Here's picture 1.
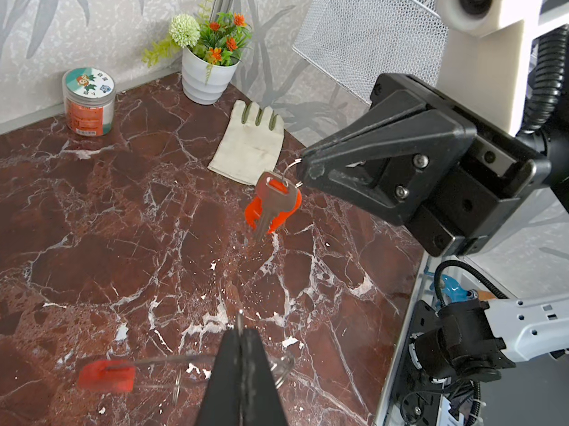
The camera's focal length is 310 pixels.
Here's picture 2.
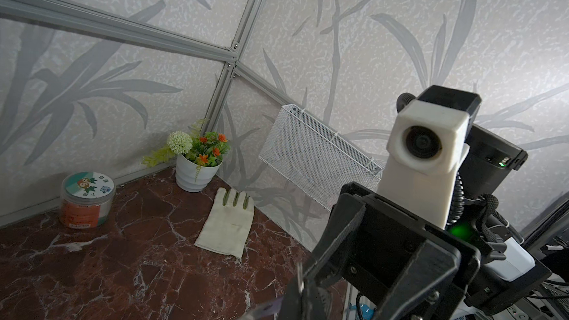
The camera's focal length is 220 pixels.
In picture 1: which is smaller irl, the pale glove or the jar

jar

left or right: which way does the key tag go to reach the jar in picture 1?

left

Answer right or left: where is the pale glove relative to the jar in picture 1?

right

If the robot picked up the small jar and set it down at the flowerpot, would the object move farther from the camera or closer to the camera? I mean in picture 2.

farther

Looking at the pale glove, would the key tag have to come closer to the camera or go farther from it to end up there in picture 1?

farther

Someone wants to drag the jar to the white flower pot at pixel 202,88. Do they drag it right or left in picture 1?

right

